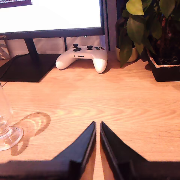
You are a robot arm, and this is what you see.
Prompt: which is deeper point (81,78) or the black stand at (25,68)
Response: The black stand at (25,68).

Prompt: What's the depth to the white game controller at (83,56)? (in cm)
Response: Roughly 48.6 cm.

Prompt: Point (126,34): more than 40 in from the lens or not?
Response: No.

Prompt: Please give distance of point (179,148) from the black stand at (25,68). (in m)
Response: Roughly 0.473 m.

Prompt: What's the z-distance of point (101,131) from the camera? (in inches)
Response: Roughly 4.4 in.

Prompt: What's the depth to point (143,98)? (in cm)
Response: Roughly 35.1 cm.

